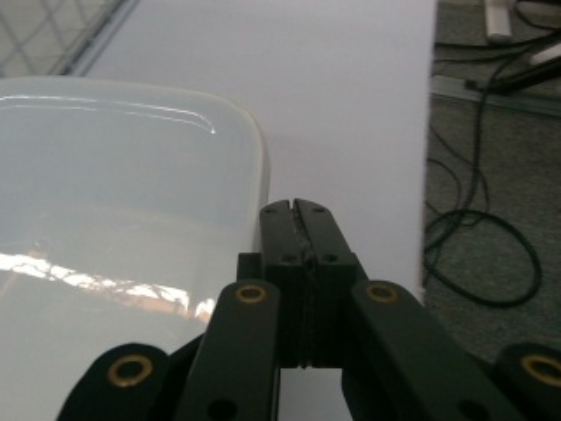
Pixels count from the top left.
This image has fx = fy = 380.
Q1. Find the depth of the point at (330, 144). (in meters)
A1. approx. 0.200 meters

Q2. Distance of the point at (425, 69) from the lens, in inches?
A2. approx. 9.3 inches

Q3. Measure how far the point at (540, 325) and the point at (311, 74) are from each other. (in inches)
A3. approx. 33.9 inches

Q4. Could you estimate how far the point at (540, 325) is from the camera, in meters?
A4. approx. 0.826 meters

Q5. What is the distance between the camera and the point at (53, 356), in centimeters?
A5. approx. 13.6 centimeters

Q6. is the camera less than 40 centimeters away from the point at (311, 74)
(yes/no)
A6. yes

